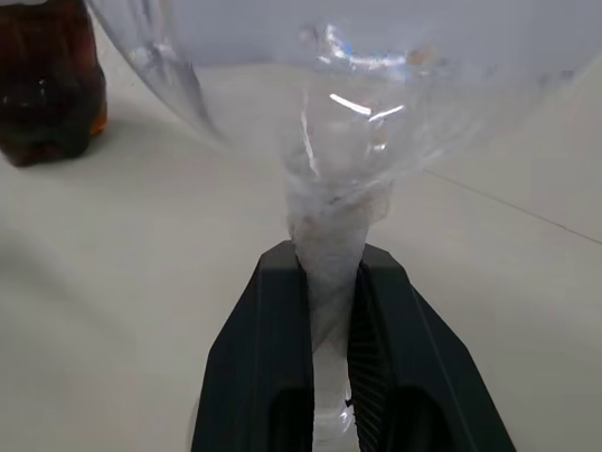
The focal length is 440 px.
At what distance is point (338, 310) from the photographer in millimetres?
79

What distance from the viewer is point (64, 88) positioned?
0.702ft

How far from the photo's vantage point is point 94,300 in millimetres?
168

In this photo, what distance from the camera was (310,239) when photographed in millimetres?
77

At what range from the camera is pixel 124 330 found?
0.157 meters

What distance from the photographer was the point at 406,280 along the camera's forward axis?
0.075 metres

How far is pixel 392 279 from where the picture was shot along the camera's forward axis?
0.245 feet

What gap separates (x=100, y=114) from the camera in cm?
23.9
